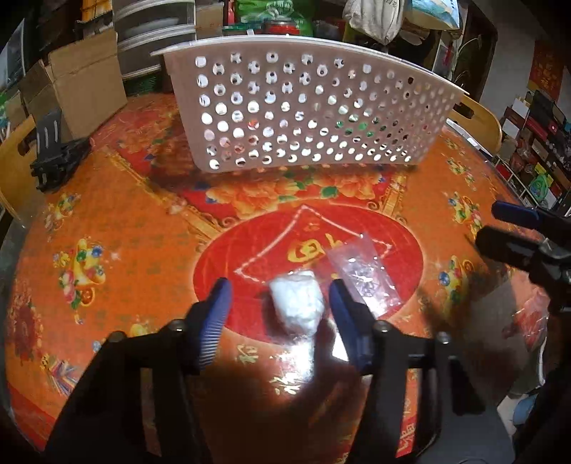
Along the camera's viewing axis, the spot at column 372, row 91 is 15 centimetres out.
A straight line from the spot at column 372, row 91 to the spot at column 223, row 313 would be 20 centimetres long.
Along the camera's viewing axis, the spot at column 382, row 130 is 20 centimetres out.
